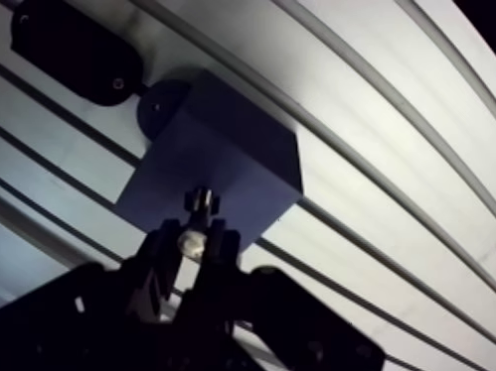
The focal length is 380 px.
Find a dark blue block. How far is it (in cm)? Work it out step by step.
Pixel: (224, 149)
Edge pixels: (156, 138), (276, 217)
Size in pixels = √((276 - 156)² + (217 - 138)²) = 144 px
True size ≈ 7.3 cm
Distance from the camera = focal length · true size / size in pixels = 380 · 7.3 / 144 = 19.3 cm
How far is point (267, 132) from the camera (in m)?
0.217
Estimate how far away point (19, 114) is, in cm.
24.0
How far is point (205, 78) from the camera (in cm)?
21.0
